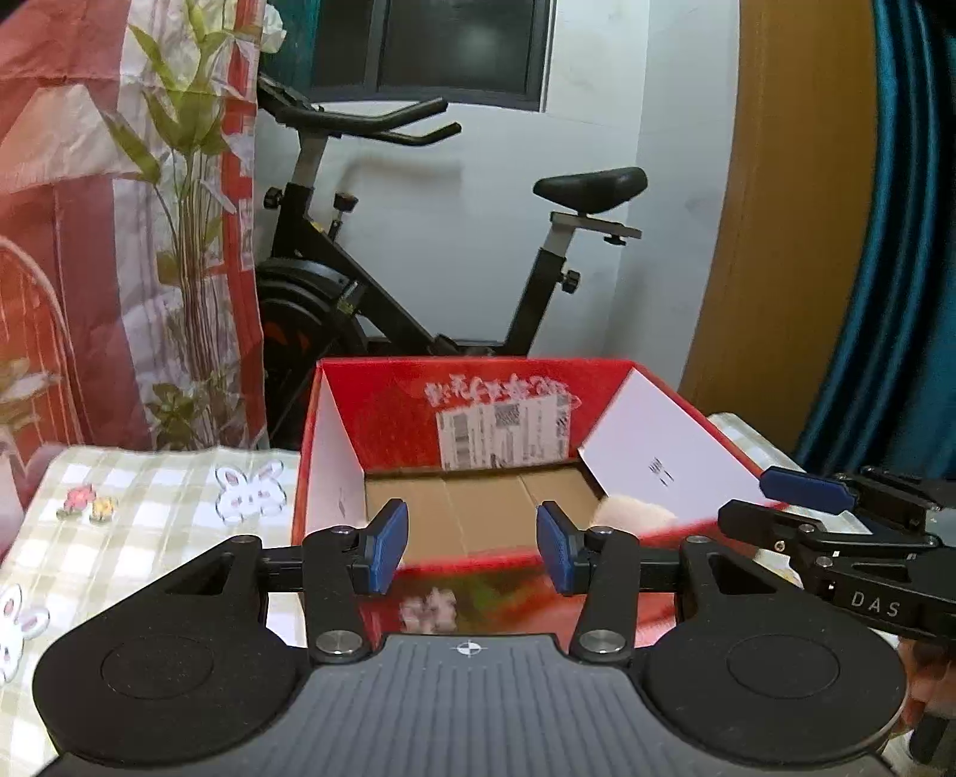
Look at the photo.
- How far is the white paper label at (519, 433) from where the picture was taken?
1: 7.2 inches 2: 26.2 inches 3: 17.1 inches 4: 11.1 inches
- 3
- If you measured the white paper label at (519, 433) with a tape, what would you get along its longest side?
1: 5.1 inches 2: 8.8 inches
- 1
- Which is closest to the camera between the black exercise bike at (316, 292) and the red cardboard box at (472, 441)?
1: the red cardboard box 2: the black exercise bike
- 1
